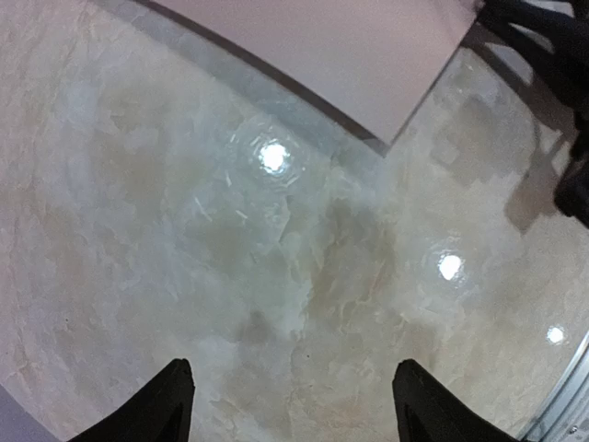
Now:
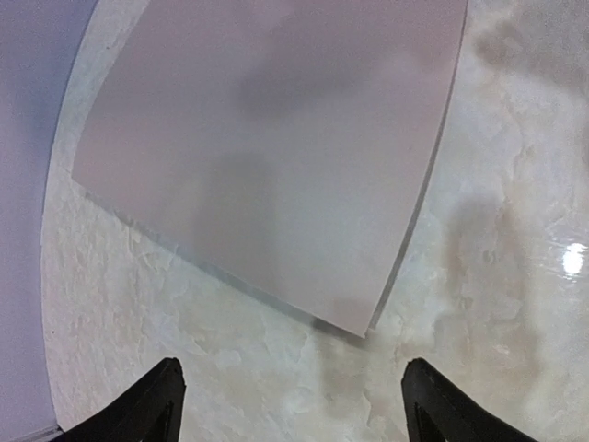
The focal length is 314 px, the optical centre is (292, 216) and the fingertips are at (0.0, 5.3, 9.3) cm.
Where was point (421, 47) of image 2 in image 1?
out of view
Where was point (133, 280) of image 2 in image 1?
[66, 52]
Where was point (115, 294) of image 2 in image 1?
[37, 69]
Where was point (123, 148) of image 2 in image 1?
out of view
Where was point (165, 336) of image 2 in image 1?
[76, 112]
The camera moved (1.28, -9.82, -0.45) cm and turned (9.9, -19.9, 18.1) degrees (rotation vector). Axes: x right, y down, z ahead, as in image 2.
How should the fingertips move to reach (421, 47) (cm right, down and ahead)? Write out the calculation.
In image 1: out of view, so can't triangulate
Depth by eye ≈ 16.1 cm
Right of the camera ≈ 7.9 cm
Down from the camera ≈ -10.3 cm
From the fingertips = (right, down, depth) − fingertips = (7.9, -10.3, 16.1) − (0.0, 5.3, 9.3) = (7.9, -15.6, 6.8) cm
Would the fingertips close on that exact spot? no
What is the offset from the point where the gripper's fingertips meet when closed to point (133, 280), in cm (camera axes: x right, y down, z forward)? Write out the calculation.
In image 1: (66, 52)
Lens distortion: too large to triangulate
Depth by eye ≈ 24.9 cm
Right of the camera ≈ -14.0 cm
Down from the camera ≈ 5.6 cm
From the fingertips = (right, down, depth) − fingertips = (-14.0, 5.6, 24.9) − (0.0, 5.3, 9.3) = (-14.0, 0.3, 15.6) cm
Would the fingertips close on that exact spot? no
